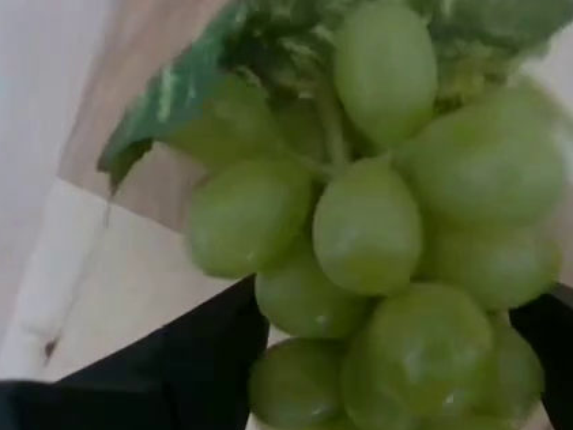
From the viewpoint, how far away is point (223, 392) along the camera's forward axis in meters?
0.081

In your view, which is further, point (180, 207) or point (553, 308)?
point (180, 207)

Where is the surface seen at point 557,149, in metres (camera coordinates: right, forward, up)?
(0.046, 0.070, 0.011)

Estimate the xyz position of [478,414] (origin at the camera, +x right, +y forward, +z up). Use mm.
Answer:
(36, 79, -38)

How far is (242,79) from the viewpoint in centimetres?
8.7

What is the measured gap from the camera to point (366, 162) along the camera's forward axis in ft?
0.255

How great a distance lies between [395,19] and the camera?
7.5cm

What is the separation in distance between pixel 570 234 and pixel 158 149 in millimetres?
116

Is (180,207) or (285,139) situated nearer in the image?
(285,139)

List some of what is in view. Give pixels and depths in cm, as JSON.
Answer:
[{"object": "leaf", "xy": [188, 87], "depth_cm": 8.4}]

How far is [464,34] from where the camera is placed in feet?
0.278

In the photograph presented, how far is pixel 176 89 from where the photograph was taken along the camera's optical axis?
0.278 feet

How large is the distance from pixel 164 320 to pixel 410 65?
10.2cm

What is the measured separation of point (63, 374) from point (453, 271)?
126mm

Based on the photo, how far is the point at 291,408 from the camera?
0.272 feet

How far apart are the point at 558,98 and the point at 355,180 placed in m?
0.073

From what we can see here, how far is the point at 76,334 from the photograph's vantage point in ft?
0.468
